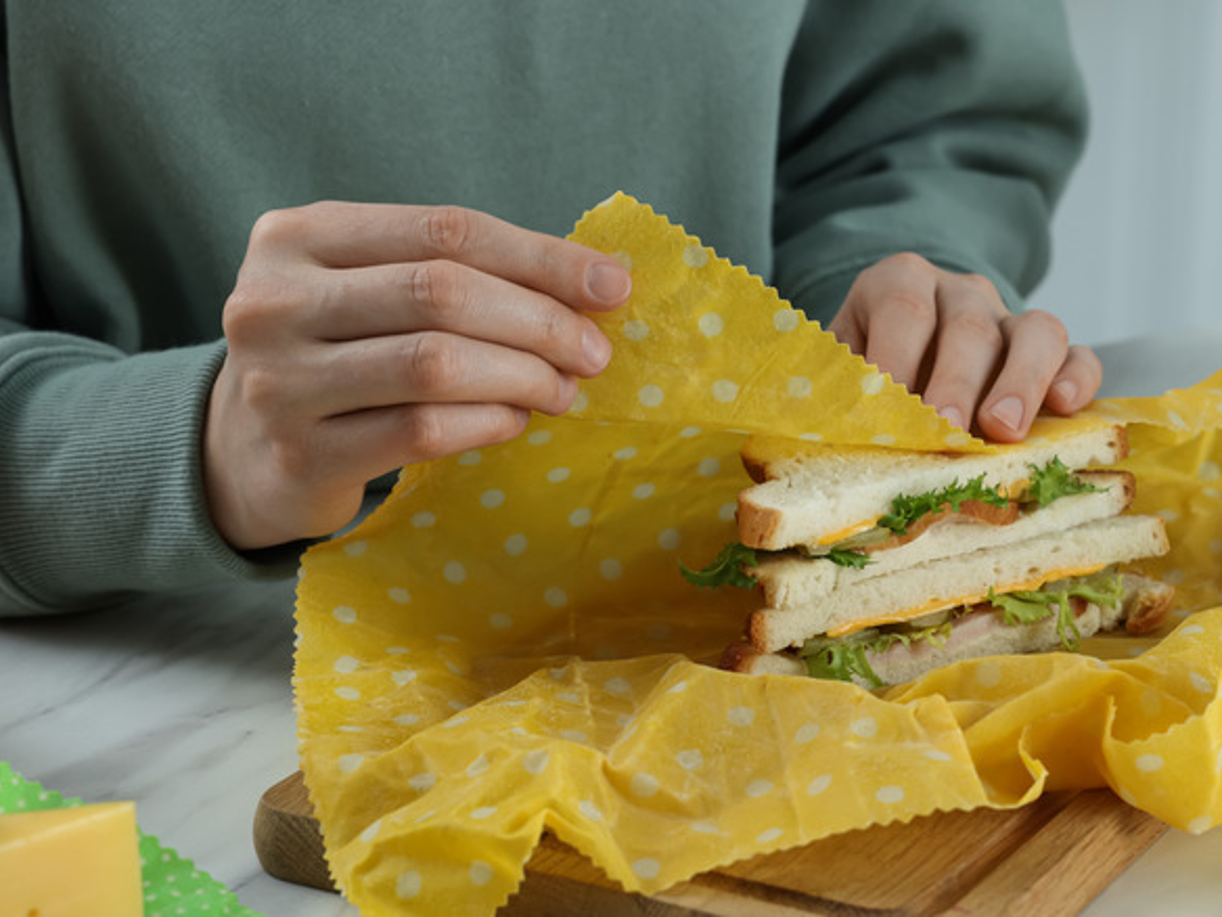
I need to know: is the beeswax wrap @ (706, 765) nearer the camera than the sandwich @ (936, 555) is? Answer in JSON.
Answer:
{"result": true}
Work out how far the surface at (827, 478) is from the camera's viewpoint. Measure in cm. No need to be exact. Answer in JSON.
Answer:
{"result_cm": 74}
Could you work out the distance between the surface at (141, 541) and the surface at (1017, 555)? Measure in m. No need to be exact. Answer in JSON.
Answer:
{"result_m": 0.27}
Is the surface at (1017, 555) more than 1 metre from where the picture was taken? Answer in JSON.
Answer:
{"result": false}
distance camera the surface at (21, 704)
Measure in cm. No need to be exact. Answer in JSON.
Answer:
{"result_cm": 74}
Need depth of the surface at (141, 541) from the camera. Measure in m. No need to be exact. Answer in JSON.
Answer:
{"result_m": 0.76}
